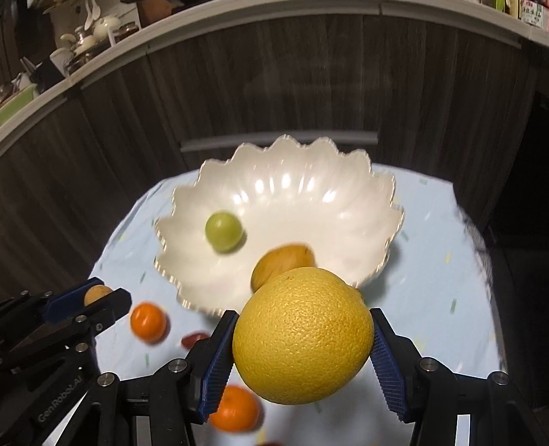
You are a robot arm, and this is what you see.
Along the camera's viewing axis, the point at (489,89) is 40 centimeters out.
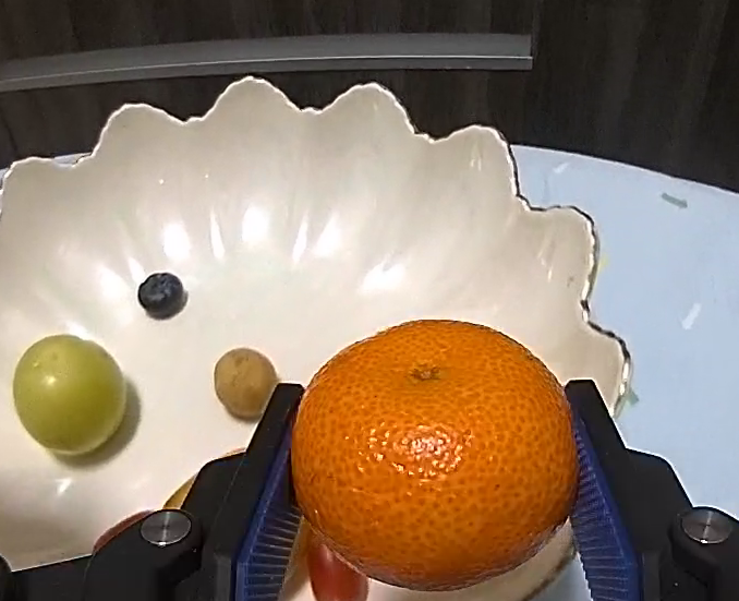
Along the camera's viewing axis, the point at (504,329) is 26 centimeters out.
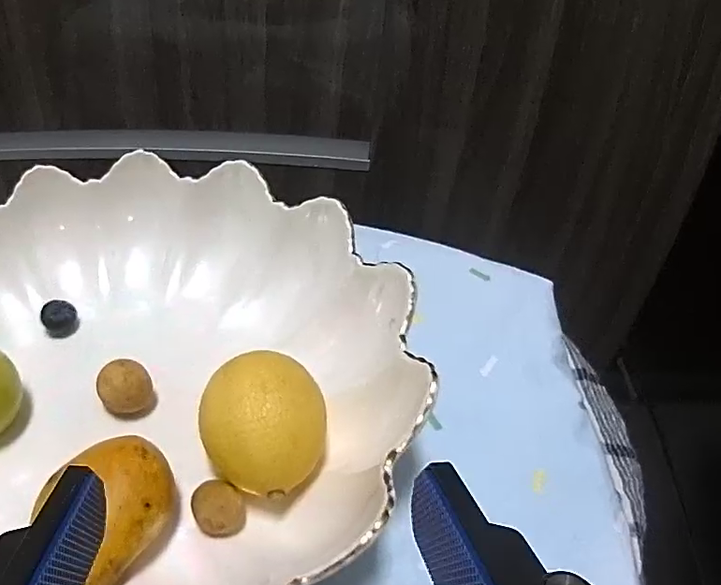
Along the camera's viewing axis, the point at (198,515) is 21 centimeters out.
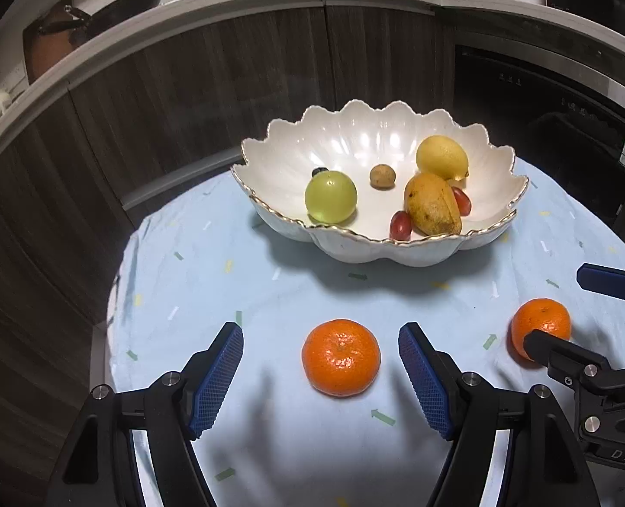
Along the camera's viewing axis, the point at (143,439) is 12 centimeters out.
